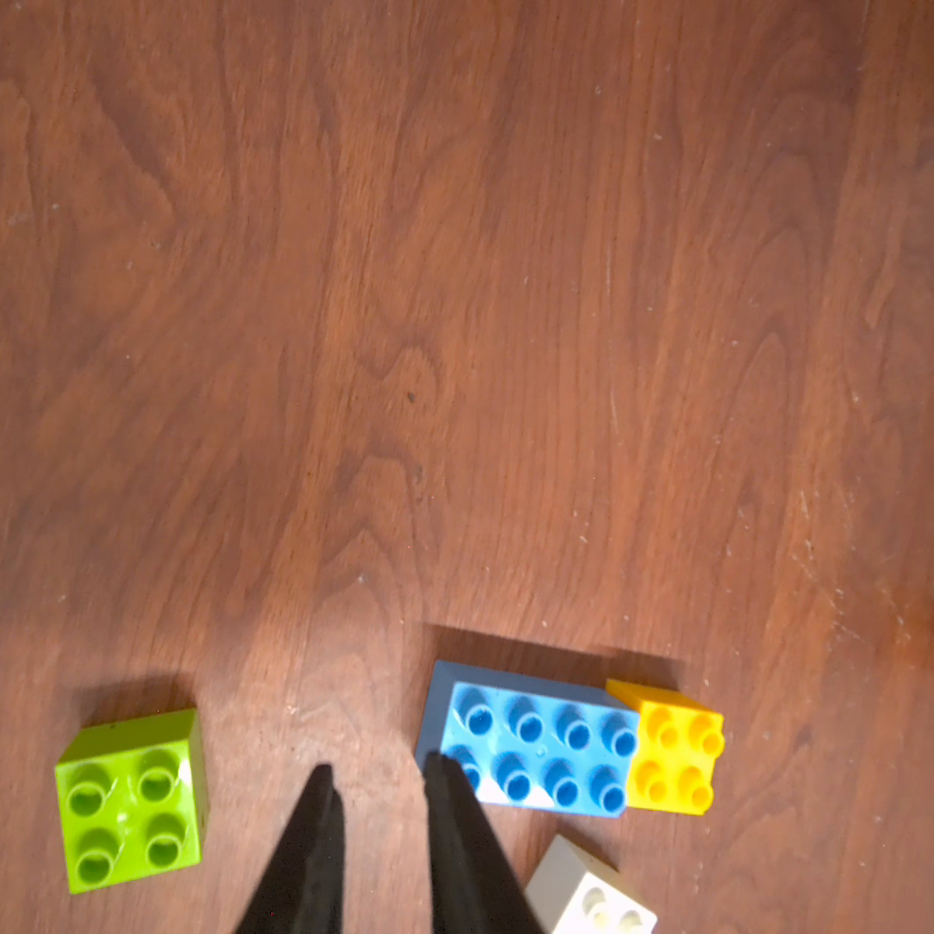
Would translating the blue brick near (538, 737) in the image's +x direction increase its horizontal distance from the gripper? yep
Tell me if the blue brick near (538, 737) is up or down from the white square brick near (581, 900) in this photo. up
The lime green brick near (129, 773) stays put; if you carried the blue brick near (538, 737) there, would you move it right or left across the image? left
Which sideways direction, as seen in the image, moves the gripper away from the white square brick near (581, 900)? left
